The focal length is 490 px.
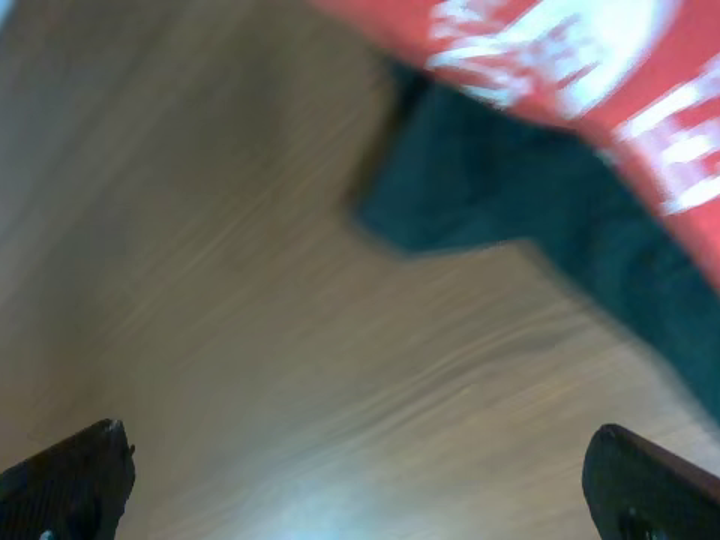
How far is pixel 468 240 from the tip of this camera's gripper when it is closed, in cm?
20.7

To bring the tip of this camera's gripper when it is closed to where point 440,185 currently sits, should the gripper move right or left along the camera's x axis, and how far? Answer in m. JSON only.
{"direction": "right", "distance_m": 0.046}

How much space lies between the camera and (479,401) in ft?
1.007

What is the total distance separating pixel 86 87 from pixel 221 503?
0.345m

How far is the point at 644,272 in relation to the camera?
250mm

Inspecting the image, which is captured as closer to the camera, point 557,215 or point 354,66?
point 557,215

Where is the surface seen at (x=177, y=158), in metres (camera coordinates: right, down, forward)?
(-0.130, -0.080, 0.346)

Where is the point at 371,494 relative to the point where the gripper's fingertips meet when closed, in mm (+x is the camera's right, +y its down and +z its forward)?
(9, 127, 254)

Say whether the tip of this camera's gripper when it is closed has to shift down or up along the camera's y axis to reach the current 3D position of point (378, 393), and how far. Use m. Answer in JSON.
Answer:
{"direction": "down", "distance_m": 0.049}

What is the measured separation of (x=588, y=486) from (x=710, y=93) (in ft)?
0.639

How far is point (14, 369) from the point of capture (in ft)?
1.508

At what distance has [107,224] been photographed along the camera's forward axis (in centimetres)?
38.2

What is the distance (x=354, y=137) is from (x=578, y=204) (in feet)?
0.441

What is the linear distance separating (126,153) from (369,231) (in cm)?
20.3

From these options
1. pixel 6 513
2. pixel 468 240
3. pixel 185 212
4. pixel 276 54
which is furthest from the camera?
pixel 185 212

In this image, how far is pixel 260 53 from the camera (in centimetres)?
30.9

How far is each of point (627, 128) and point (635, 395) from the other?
0.488 ft

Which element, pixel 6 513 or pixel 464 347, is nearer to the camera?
pixel 6 513

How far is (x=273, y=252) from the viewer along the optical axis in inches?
13.21

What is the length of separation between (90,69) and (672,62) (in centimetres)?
37.1

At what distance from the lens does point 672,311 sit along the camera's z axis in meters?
0.250

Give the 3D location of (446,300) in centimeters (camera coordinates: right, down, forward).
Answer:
(5.3, 1.9, 30.1)

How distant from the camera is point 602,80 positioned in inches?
8.86

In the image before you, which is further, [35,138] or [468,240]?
[35,138]

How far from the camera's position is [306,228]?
1.060 feet

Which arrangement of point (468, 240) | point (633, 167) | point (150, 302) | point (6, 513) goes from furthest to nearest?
point (150, 302), point (468, 240), point (633, 167), point (6, 513)

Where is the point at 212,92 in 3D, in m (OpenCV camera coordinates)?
(-0.099, -0.120, 0.326)
